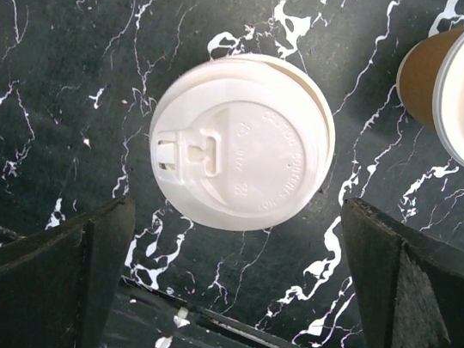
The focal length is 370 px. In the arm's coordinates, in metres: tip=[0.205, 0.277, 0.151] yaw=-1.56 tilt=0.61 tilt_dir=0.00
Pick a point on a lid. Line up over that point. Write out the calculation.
Lid: at (240, 133)
Spot straight below the gripper: (237, 180)
Gap right in the picture ≈ 0.001 m
Gap up in the picture ≈ 0.023 m
Picture right, in the arm's axes = (cos(yaw), sin(yaw)) = (cos(-1.56), sin(-1.56)) = (0.011, -1.000)
Picture up, in the arm's axes = (-sin(yaw), cos(yaw)) = (1.000, 0.011)
Move = gap right · picture right + gap up · picture up = 0.001 · (0.011, -1.000) + 0.023 · (1.000, 0.011) = (0.023, -0.001) m
Target = tip + move = (0.205, 0.277) + (0.023, -0.001) = (0.228, 0.276) m
Distance to move = √(0.023² + (-0.001)²) = 0.023 m
Lined up to begin with (within 0.02 m)? 0.023 ≥ 0.02, so no
